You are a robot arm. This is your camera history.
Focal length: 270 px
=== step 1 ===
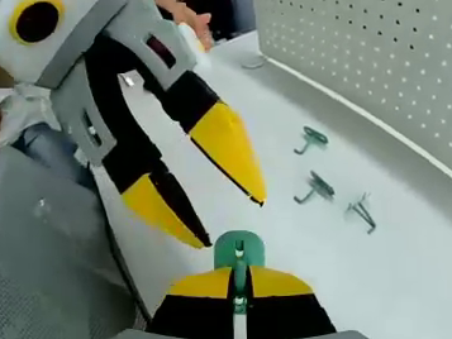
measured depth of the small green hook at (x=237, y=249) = 132 millimeters
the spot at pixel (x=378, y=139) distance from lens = 365 millimeters
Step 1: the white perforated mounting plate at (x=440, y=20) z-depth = 194 millimeters
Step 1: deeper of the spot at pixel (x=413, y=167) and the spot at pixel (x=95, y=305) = the spot at pixel (x=413, y=167)
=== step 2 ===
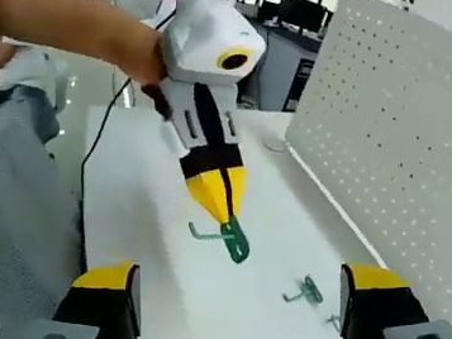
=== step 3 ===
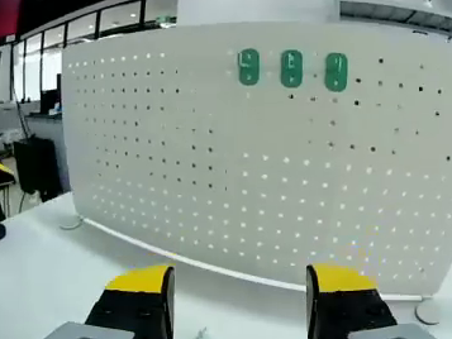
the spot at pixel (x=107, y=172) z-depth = 454 millimeters
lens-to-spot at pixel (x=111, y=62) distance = 383 millimeters
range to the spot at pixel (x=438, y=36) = 1787 millimeters
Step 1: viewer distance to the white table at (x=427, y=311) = 201 millimeters
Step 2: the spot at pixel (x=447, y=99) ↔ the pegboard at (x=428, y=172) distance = 110 millimeters
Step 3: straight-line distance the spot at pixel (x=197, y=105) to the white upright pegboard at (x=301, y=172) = 158 millimeters
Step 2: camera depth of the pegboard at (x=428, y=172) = 305 millimeters
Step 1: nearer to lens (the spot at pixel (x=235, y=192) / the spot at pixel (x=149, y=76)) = the spot at pixel (x=149, y=76)
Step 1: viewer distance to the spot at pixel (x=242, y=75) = 539 millimeters
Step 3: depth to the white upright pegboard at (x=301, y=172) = 319 millimeters
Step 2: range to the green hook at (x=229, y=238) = 221 millimeters
